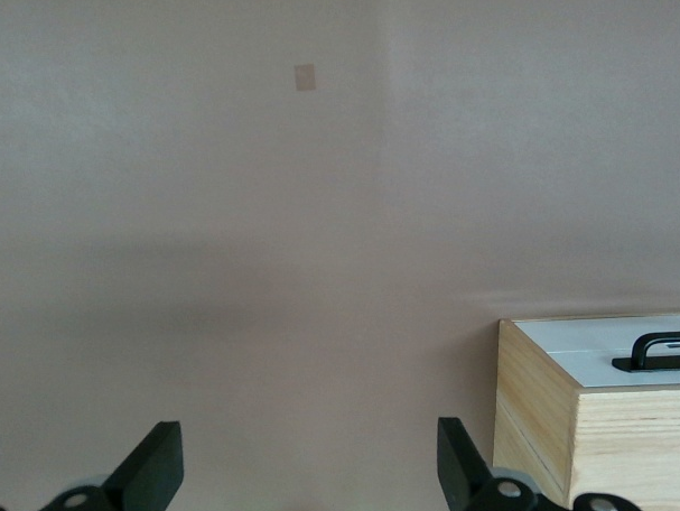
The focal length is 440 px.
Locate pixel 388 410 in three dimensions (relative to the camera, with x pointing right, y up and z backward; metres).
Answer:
(0.069, -0.223, -0.620)

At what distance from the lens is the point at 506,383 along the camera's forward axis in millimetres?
574

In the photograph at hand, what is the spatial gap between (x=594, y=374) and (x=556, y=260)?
193 mm

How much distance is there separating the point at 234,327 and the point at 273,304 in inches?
2.54

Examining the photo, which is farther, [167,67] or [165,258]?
[165,258]

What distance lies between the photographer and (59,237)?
0.57 m

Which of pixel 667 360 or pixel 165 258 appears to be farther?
pixel 165 258

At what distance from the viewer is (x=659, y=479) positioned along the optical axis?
404 millimetres

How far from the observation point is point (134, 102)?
534mm

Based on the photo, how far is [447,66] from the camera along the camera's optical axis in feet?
1.73

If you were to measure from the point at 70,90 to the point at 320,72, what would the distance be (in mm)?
308

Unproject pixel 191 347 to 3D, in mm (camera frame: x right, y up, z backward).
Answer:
(-207, -128, -598)

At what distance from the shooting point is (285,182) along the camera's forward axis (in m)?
0.56

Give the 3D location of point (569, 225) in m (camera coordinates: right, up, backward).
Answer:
(0.301, 0.039, -0.567)

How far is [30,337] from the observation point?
59.4 centimetres

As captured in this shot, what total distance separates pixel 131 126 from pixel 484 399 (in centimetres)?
59.9

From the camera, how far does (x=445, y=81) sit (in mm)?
532

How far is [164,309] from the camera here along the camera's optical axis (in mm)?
587

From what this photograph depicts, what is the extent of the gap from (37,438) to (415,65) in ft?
2.42

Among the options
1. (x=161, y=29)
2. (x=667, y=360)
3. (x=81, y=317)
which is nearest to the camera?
(x=667, y=360)

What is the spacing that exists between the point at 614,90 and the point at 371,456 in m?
0.59

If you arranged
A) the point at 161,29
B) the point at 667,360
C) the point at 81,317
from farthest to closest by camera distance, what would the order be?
1. the point at 81,317
2. the point at 161,29
3. the point at 667,360

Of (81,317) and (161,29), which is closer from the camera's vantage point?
(161,29)
